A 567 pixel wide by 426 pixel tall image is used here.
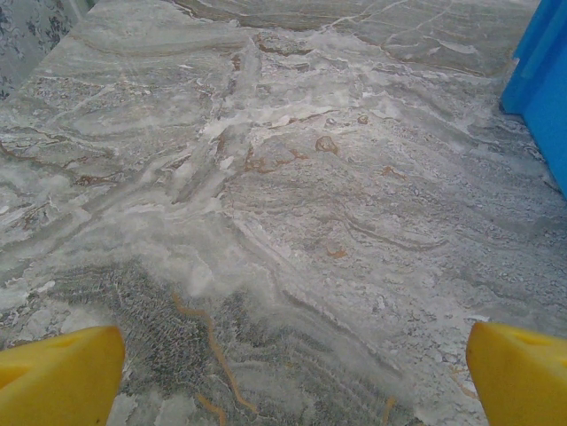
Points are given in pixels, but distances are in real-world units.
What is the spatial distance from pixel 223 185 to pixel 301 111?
0.079 m

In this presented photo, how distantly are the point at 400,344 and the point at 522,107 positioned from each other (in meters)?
0.173

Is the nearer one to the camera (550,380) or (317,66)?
(550,380)

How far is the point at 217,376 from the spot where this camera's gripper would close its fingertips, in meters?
0.061

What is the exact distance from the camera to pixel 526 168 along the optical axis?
0.197 metres

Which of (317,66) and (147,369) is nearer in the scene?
(147,369)

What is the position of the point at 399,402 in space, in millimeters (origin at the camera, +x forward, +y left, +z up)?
(130, -42, -71)

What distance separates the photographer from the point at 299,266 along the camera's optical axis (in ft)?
0.542

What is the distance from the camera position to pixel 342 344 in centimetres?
14.3

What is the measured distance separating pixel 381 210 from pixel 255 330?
88 millimetres

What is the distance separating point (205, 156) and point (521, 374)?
18.3cm

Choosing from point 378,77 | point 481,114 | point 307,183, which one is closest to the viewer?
point 307,183

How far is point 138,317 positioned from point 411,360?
117 mm

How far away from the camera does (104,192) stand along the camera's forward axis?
0.644 feet

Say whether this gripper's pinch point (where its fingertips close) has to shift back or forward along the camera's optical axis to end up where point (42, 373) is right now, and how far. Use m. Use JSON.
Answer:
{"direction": "back", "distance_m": 0.027}

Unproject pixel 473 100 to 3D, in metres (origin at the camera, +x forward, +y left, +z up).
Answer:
(0.234, -0.126, 0.076)

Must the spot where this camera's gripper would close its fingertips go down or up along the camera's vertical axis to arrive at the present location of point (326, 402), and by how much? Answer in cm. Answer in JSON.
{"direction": "down", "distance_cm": 3.7}

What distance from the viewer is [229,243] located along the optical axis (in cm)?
17.4

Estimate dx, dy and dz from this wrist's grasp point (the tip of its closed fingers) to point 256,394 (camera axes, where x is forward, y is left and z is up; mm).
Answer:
(41, 13, -35)

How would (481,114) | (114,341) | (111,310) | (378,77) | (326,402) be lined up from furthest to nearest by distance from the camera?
(378,77) → (481,114) → (111,310) → (326,402) → (114,341)

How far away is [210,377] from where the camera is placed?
0.451ft

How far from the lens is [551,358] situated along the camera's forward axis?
0.068m

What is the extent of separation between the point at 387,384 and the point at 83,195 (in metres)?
0.183

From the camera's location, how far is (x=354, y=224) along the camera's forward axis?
178 mm

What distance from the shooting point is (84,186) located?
0.199m

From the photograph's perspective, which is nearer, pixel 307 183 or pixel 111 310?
pixel 111 310

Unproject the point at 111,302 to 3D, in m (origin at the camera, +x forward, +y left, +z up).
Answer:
(0.157, 0.081, -0.040)
